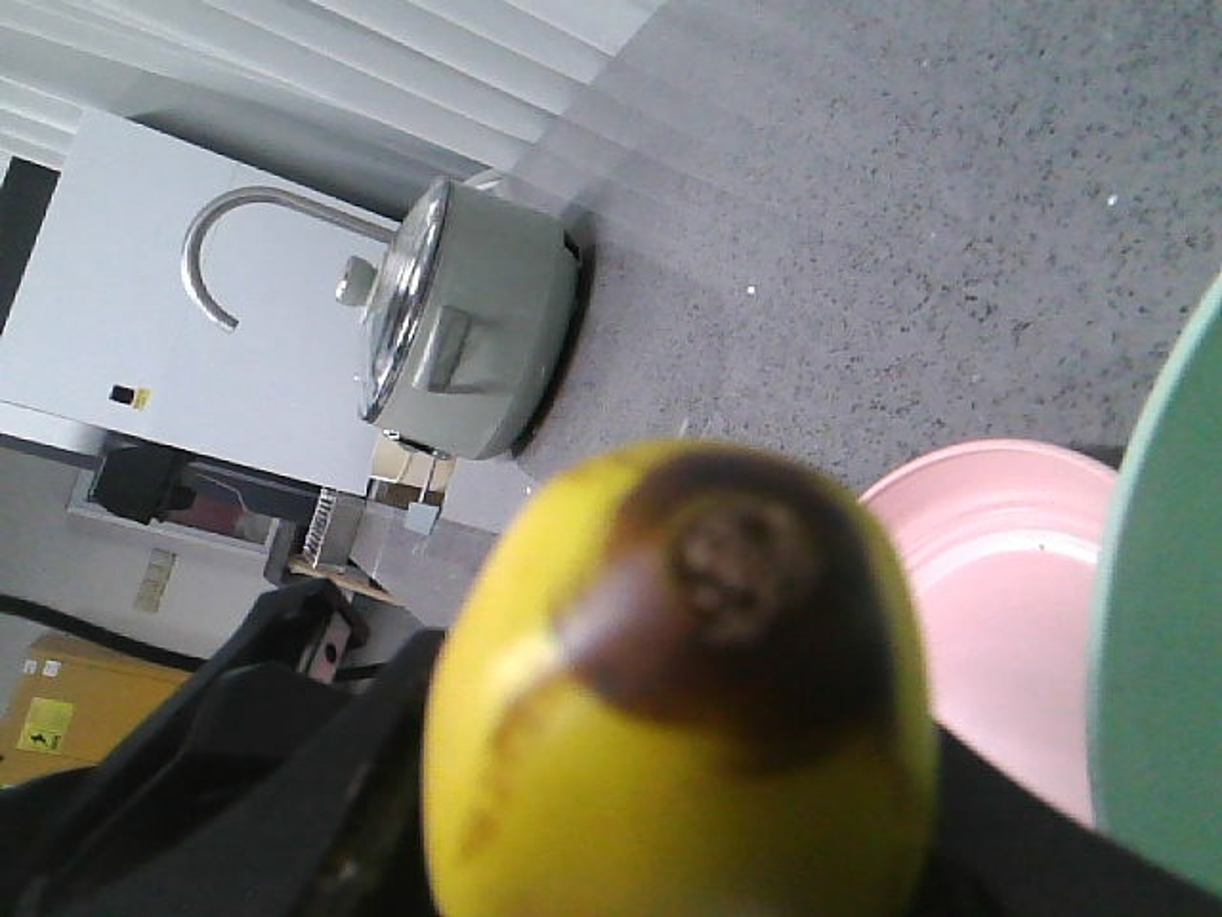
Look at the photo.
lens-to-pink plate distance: 30 cm
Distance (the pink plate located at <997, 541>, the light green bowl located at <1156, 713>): 16 cm
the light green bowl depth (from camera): 15 cm
